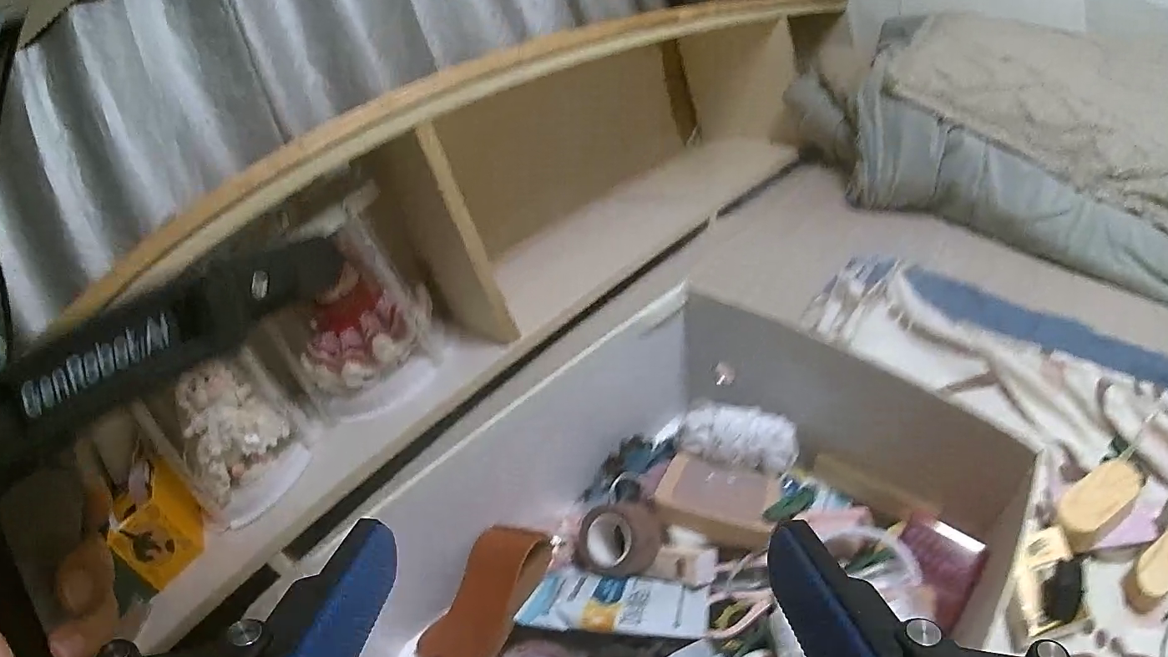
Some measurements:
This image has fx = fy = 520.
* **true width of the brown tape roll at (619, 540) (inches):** 1.9
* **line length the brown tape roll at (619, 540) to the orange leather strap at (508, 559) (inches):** 2.6
